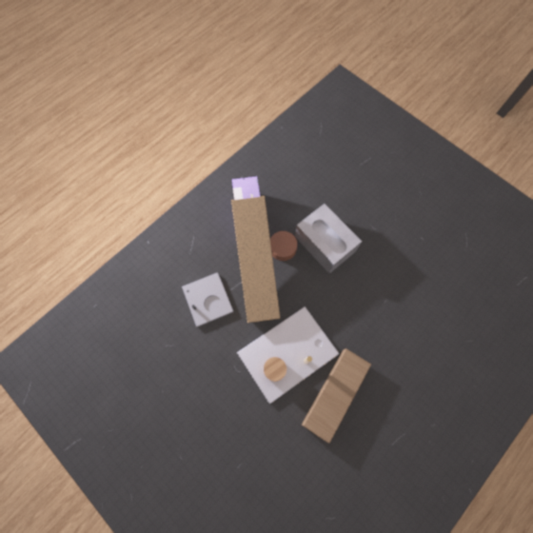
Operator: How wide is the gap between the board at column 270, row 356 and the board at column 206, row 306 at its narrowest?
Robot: 7 cm
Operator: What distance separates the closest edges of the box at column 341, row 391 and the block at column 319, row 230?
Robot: 14 cm
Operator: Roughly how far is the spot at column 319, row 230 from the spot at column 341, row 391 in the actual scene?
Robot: 28 cm
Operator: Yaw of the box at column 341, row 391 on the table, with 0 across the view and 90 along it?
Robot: 57°
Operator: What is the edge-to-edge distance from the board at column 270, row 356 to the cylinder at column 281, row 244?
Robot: 10 cm
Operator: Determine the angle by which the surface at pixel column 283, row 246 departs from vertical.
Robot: 90°
